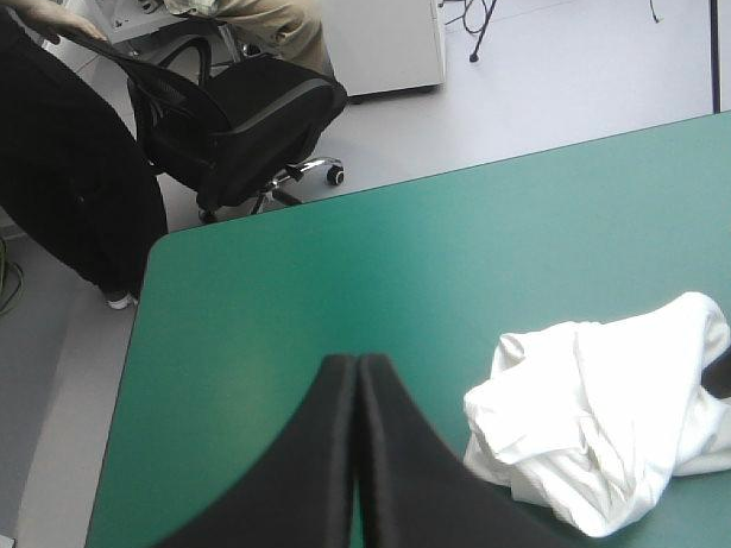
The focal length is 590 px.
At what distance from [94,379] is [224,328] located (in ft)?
4.407

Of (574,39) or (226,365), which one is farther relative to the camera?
(574,39)

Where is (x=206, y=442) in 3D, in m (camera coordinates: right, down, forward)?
(-0.155, 0.163, 0.581)

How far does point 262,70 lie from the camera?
1.546 m

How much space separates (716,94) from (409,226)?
1.431 m

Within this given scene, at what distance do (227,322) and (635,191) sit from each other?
472 millimetres

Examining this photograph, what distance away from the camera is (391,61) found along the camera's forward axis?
6.602ft

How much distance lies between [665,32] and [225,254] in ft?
6.267

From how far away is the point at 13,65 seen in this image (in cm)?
107.0

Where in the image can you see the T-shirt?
(598, 426)

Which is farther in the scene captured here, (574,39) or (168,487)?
(574,39)

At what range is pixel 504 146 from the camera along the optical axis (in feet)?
6.072

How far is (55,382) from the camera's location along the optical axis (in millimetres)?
1832

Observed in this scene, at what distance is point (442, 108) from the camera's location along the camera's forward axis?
2.039 meters

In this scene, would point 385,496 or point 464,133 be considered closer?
point 385,496

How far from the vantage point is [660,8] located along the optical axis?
207.2cm

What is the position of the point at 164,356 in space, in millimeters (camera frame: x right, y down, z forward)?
(-223, 91, 657)

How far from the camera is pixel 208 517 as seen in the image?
67 mm
